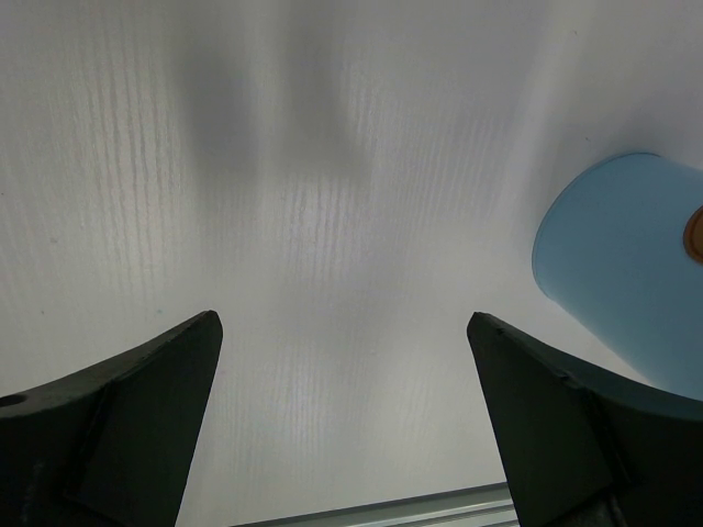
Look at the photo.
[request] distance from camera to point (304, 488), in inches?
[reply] Estimated at 12.4 in.
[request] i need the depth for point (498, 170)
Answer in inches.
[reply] 8.8 in.
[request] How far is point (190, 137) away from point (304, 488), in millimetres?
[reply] They're about 259 mm apart.
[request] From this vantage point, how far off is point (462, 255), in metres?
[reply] 0.246 m or so.
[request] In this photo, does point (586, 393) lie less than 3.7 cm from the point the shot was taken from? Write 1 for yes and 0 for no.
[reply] 0
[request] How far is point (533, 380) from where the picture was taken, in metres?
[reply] Depth: 0.100 m.
